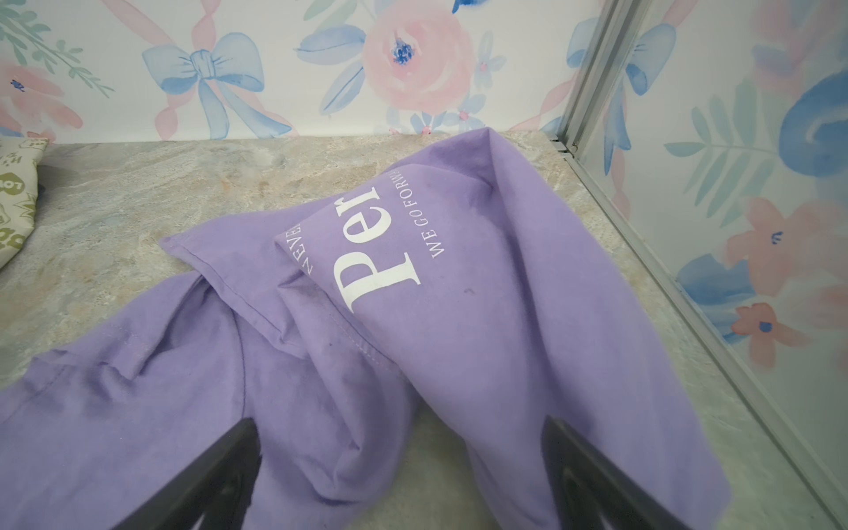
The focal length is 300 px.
* **left or right the lilac-purple cloth at x=437, y=284:** Right.
